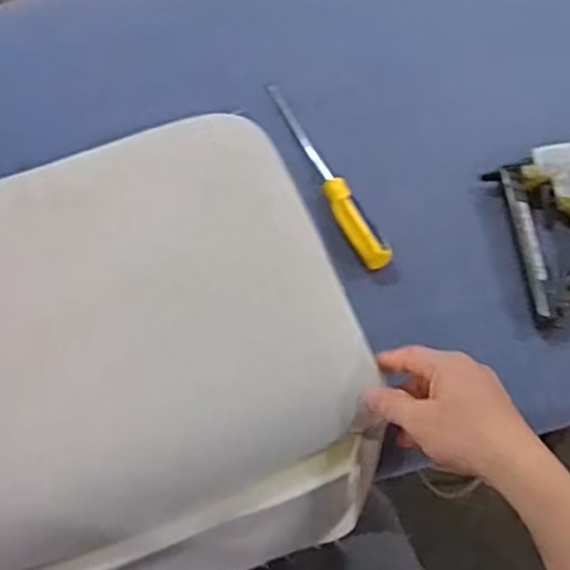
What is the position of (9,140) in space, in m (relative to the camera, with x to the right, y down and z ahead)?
(-0.352, -0.184, 0.892)

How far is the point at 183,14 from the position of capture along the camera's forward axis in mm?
925

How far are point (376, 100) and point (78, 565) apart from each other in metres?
0.58

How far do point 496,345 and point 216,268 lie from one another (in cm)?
27.2

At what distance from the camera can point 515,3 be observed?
91.2 cm

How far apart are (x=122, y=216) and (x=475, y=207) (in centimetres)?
35.5

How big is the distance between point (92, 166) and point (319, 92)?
0.952ft

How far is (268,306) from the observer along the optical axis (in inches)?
24.39

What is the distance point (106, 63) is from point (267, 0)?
22.8 cm

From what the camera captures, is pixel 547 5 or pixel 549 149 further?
pixel 547 5

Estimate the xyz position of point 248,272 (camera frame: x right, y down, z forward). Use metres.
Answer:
(-0.034, -0.011, 0.635)

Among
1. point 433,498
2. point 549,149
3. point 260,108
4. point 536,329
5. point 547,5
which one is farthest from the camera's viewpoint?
point 433,498

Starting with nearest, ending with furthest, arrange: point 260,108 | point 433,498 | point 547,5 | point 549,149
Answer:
1. point 549,149
2. point 260,108
3. point 547,5
4. point 433,498

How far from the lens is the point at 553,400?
0.61 meters

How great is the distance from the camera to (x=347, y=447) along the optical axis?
1.845 ft

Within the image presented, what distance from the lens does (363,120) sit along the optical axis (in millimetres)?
787

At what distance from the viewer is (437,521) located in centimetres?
125.7

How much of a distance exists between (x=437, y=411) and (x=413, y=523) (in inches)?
34.18

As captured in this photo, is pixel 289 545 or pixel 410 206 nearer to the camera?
pixel 289 545

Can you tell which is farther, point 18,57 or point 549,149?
point 18,57

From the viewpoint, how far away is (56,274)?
64.6cm

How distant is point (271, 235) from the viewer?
646 mm

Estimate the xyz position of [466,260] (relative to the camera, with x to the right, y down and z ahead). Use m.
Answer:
(0.183, -0.024, 0.688)
